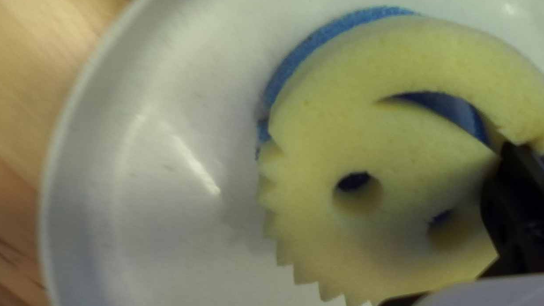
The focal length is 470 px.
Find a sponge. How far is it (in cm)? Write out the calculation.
Position in the image: (374, 169)
Edges: (318, 286), (460, 25)
Size in pixels = sqrt((460 - 318)**2 + (286 - 25)**2) = 297 px
Actual size ~ 9.5 cm
Distance from the camera = focal length * actual size / size in pixels = 470 * 9.5 / 297 = 15.0 cm
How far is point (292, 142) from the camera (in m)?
0.14
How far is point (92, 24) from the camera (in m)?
0.14
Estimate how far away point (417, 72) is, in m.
0.13
